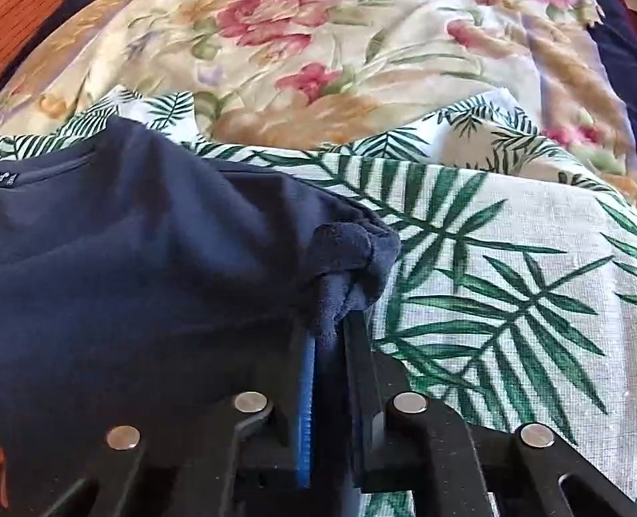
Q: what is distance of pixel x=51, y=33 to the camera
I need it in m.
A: 0.761
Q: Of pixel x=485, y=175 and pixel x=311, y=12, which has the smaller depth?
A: pixel x=485, y=175
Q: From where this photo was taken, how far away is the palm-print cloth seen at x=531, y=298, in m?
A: 0.133
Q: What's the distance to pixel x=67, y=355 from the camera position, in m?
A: 0.131
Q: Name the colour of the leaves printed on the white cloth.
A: Dark green
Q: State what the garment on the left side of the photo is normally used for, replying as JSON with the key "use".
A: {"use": "worn as clothing on the upper body"}
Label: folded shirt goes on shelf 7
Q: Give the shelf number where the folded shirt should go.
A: Shelf 7
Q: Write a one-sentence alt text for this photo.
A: A black gripper holds a bunched part of a dark navy garment above leaf-patterned and floral fabrics.
